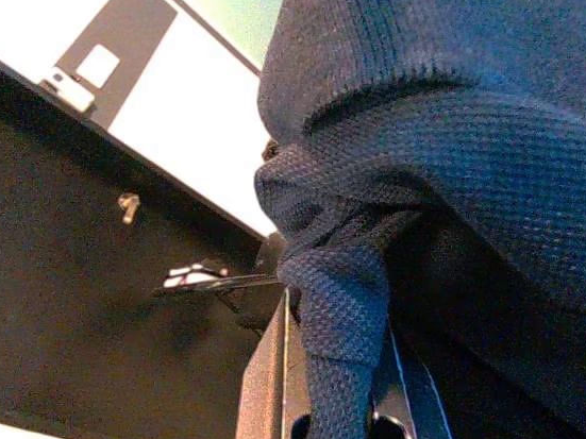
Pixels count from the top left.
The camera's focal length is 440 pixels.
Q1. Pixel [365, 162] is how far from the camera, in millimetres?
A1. around 62mm

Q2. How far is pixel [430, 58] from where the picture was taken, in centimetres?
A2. around 5.6cm

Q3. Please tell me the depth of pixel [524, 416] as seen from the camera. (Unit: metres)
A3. around 0.087m

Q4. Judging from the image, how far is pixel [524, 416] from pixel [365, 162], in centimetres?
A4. around 6.7cm

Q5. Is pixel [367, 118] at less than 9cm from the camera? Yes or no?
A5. yes

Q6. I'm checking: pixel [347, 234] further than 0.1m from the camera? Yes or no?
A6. no

